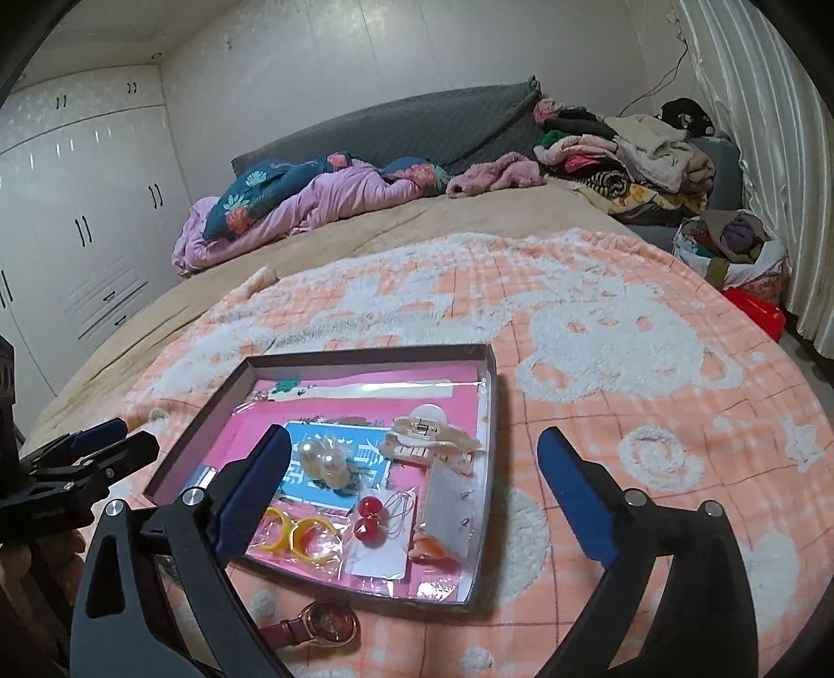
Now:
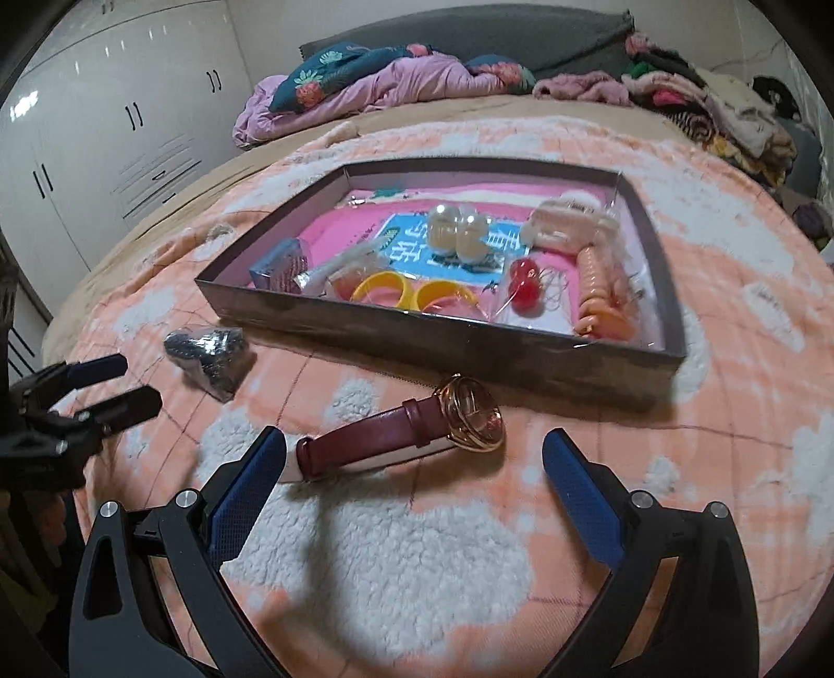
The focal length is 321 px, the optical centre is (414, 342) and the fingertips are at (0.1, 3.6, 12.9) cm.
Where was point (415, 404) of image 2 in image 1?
[287, 623]
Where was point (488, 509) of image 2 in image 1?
[352, 672]
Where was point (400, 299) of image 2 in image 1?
[281, 534]
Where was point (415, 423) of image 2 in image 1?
[288, 634]
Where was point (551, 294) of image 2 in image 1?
[392, 525]
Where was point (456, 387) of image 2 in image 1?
[314, 610]
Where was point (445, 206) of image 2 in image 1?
[311, 443]
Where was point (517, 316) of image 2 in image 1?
[364, 547]
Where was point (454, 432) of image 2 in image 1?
[313, 638]
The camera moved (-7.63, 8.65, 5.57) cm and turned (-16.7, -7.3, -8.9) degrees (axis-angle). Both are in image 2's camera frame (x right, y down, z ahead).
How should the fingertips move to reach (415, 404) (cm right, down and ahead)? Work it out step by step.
Match in image 1: (287, 623)
Lens distortion: too large to triangulate
Estimated depth ≈ 11.6 cm
Right of the camera = (x - centre x) * depth / focal length = (415 - 414) * 11.6 / 321 = 0.0 cm
Down from the camera = (y - centre y) * depth / focal length = (404 - 342) * 11.6 / 321 = 2.2 cm
Offset = (right, down, depth) - fingertips = (0.0, 2.2, 11.6) - (0.1, 3.6, 12.9) = (-0.1, -1.4, -1.3) cm
Would the fingertips close on that exact spot? maybe
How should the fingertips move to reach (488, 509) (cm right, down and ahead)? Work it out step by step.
Match in image 1: (352, 672)
Lens distortion: too large to triangulate
Estimated depth ≈ 11.2 cm
Right of the camera ≈ 2.9 cm
Down from the camera ≈ 6.6 cm
Offset = (right, down, depth) - fingertips = (2.9, 6.6, 11.2) - (0.1, 3.6, 12.9) = (2.8, 3.0, -1.7) cm
Would the fingertips close on that exact spot? no
